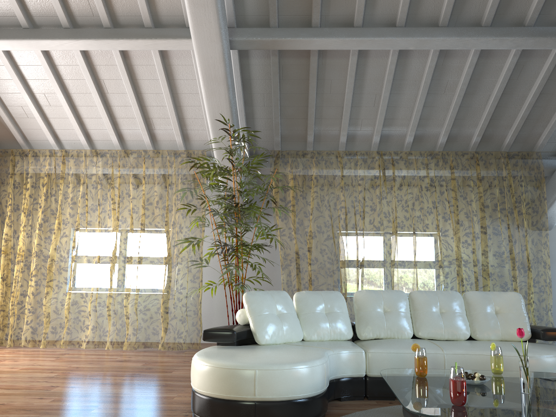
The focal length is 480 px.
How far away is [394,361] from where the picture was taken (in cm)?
356

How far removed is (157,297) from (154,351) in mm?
7790

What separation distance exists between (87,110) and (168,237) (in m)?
14.1

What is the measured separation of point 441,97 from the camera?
569cm

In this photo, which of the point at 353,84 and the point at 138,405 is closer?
the point at 138,405

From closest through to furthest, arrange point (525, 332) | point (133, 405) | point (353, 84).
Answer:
point (133, 405) → point (525, 332) → point (353, 84)

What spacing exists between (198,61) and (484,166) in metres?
8.80

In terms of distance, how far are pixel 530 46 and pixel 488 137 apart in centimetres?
160

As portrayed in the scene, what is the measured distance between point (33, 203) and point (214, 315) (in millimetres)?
10711

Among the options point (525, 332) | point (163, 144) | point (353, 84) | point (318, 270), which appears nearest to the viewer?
point (525, 332)

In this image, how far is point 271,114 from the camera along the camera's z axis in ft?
19.6

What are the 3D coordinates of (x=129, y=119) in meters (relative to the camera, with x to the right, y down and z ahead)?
(-1.88, -1.13, 6.11)

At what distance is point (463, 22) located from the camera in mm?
4880

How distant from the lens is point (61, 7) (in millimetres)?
4787

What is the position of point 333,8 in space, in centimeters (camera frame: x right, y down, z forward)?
(55, -199, 479)

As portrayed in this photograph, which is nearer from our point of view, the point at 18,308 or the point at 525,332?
the point at 525,332

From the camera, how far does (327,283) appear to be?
1178 centimetres

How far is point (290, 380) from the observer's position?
283 cm

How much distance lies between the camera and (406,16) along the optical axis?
484cm

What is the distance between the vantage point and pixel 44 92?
5783 millimetres

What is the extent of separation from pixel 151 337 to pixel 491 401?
12.1 metres

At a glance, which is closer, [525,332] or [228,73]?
[525,332]

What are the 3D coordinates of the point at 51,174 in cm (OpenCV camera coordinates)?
(-696, -106, 1482)
